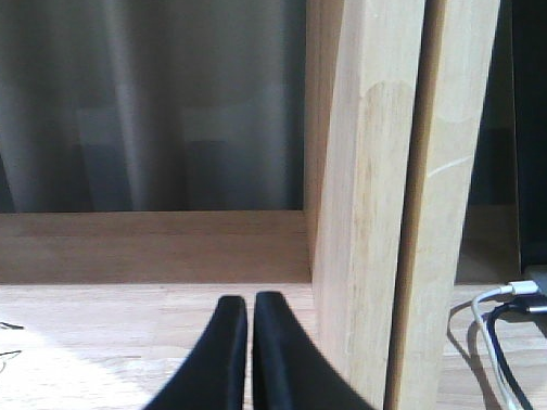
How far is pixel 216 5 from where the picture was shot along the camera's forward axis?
531mm

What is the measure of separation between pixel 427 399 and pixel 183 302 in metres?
0.21

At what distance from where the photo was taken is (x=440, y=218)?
0.668 feet

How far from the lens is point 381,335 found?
0.727 feet

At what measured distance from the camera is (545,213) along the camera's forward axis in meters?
0.42

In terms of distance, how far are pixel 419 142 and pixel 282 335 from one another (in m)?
0.12

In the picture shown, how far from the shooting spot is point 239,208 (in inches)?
24.04

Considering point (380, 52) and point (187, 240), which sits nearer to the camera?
point (380, 52)

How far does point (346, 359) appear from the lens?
22.8 centimetres

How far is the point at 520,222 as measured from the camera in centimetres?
42.1

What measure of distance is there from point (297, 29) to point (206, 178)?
0.622 feet

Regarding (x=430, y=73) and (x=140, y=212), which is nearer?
(x=430, y=73)

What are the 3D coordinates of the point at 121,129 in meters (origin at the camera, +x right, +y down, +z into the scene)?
(-0.167, -0.082, 0.580)

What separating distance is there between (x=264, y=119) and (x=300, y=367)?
50.7cm

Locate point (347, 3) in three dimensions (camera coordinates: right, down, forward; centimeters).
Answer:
(2.8, -7.6, 20.4)

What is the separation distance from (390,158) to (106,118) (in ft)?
1.47

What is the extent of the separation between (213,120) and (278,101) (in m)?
0.07

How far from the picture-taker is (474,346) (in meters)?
0.36

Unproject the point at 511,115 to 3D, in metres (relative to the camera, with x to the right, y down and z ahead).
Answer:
(0.197, -0.074, 0.457)

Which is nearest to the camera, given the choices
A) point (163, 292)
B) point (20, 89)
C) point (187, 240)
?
point (163, 292)

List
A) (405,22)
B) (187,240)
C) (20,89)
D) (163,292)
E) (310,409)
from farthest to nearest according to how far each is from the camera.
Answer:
(20,89) → (187,240) → (163,292) → (405,22) → (310,409)

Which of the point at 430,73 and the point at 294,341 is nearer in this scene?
the point at 294,341

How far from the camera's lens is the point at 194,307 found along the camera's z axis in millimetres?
403
